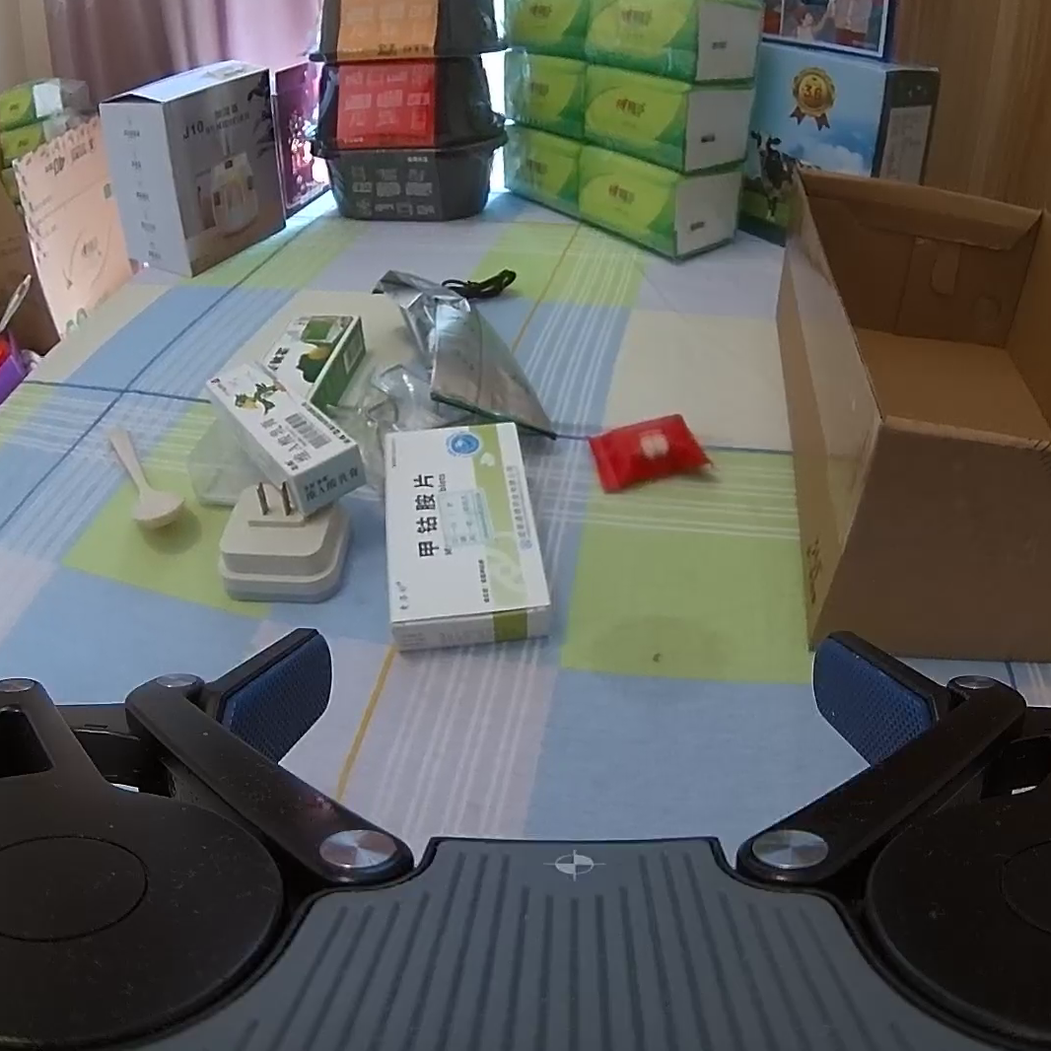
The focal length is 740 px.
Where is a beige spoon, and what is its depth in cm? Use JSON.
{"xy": [148, 492], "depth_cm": 40.3}
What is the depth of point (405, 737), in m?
0.290
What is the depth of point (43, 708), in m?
0.068
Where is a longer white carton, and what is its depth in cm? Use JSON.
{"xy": [284, 423], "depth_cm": 36.9}
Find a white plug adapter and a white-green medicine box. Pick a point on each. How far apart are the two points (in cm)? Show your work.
White plug adapter: pixel (284, 541), depth: about 34.2 cm
White-green medicine box: pixel (467, 532), depth: about 34.7 cm
Difference in the image plane: about 9.2 cm
Depth difference = 34.7 - 34.2 = 0.5 cm
Total distance = sqrt(difference in the image plane^2 + depth difference^2) = sqrt(9.2^2 + 0.5^2) = 9.2 cm
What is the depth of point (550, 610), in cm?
32.4
